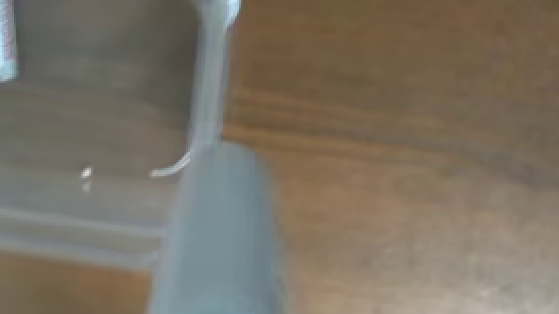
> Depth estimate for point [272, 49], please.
33.9 cm.
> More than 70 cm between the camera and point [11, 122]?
No.
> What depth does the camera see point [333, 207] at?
35.4 cm.
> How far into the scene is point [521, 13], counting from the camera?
33.4 cm.
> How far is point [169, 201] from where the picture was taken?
35.4 cm.
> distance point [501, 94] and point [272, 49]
11.4 cm.
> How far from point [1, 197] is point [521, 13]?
28.7 cm.
